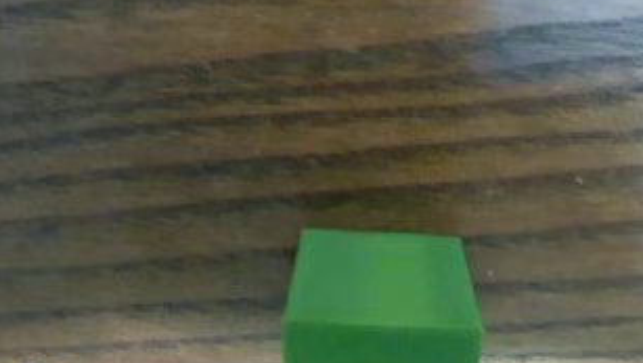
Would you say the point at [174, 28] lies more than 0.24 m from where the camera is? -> No.
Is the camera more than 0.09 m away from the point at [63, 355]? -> Yes.
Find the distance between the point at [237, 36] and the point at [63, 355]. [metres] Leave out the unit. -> 0.065
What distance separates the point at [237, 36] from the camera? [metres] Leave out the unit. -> 0.101
